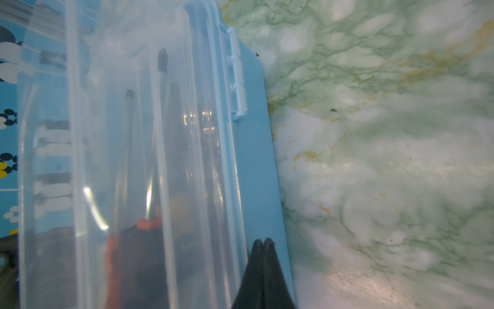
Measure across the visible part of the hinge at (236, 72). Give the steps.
Actual span ~ 5.1 cm
Opposite edges: (232, 27), (241, 116)
Apparent span = sqrt((241 - 232)**2 + (116 - 27)**2) = 89 px
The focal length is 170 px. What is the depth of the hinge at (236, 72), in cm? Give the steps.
Distance from the camera = focal length * actual span / apparent span = 170 * 5.1 / 89 = 9.7 cm
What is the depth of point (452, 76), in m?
0.103
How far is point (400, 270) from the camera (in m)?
0.115
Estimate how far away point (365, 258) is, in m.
0.124
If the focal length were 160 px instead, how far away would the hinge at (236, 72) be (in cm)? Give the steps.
Distance from the camera = focal length * actual span / apparent span = 160 * 5.1 / 89 = 9.2 cm
